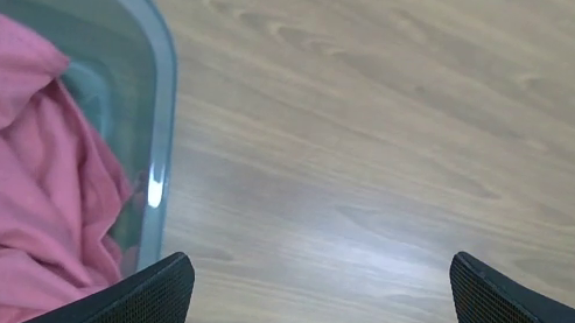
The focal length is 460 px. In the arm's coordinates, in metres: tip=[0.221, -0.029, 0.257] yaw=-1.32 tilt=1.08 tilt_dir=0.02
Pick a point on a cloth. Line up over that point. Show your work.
Cloth: pixel (46, 189)
Where the gripper would land: (213, 272)
Offset right in the picture ~ -0.117 m
Offset up in the picture ~ 0.053 m
Picture right, in the arm's axes = (cos(yaw), sin(yaw)) = (cos(-1.32), sin(-1.32)) = (0.248, -0.969)
Picture up, in the arm's axes = (-sin(yaw), cos(yaw)) = (0.969, 0.248)
Move = offset right * picture right + offset up * picture up = -0.117 * (0.248, -0.969) + 0.053 * (0.969, 0.248) = (0.022, 0.127) m
Goal = tip + move = (0.221, -0.029) + (0.022, 0.127) = (0.243, 0.098) m
Distance to move = sqrt(0.022**2 + 0.127**2) = 0.129 m
Already lined up (within 0.02 m)? 0.129 >= 0.02, so no
